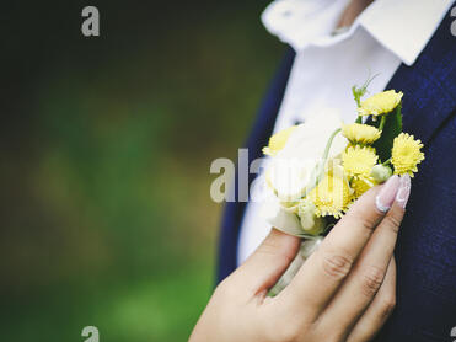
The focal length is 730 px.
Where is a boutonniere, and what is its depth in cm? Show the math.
Pixel: (333, 167)
Edges: (272, 290), (402, 99)
Apparent size = sqrt((402 - 272)^2 + (290 - 99)^2) = 231 px
Real size: about 8.5 cm
Depth = focal length * real size / apparent size = 730 * 8.5 / 231 = 26.9 cm
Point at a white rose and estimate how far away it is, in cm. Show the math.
Pixel: (304, 155)
Edges: (275, 193), (337, 111)
Apparent size = sqrt((337 - 275)^2 + (193 - 111)^2) = 103 px
Real size: about 3.8 cm
Depth = focal length * real size / apparent size = 730 * 3.8 / 103 = 26.9 cm
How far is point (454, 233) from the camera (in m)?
0.280
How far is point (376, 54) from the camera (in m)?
0.323
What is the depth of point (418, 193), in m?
0.288
